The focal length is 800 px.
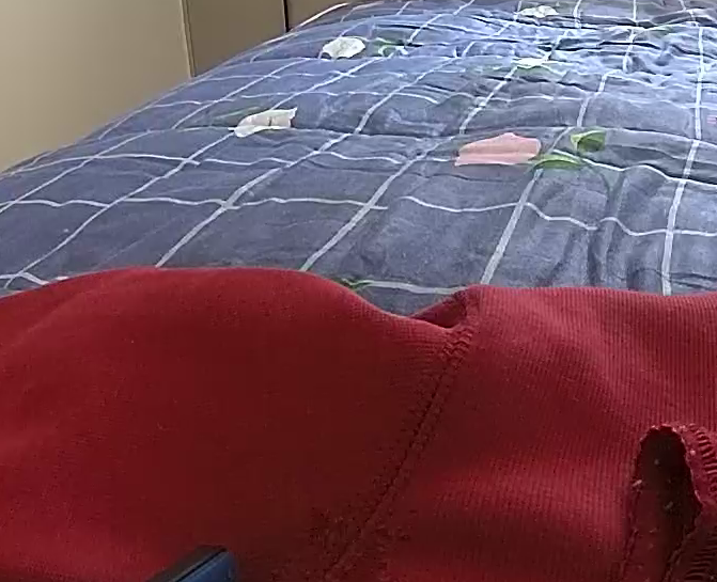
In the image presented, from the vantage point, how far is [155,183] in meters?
0.406

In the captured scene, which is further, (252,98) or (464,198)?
(252,98)

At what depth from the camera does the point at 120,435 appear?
0.171 meters

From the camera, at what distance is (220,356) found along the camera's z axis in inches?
7.36

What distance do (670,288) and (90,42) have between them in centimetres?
149.3

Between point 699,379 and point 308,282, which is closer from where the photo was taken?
point 699,379

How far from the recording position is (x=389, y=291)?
0.269 m

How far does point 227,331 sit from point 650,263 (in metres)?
0.162

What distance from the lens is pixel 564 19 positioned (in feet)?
2.643

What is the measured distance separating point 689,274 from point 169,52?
167.9 cm

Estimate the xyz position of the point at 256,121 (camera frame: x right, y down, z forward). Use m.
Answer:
(-0.066, -0.108, 0.495)

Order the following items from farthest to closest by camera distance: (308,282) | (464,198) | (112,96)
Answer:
(112,96) → (464,198) → (308,282)

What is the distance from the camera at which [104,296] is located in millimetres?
223

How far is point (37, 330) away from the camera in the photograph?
219mm

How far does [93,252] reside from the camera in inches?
13.06

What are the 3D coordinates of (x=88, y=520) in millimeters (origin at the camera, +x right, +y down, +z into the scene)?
(-57, 46, 153)

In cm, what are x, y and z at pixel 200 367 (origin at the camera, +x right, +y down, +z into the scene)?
(-3.8, 1.8, 18.5)

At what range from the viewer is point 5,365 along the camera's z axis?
8.15 inches

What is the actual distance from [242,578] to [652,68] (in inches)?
22.04

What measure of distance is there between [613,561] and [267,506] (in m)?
0.069

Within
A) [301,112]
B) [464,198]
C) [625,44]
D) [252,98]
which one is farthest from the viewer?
[625,44]

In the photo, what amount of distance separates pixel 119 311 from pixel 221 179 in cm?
19.2

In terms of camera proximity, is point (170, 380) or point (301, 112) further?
point (301, 112)
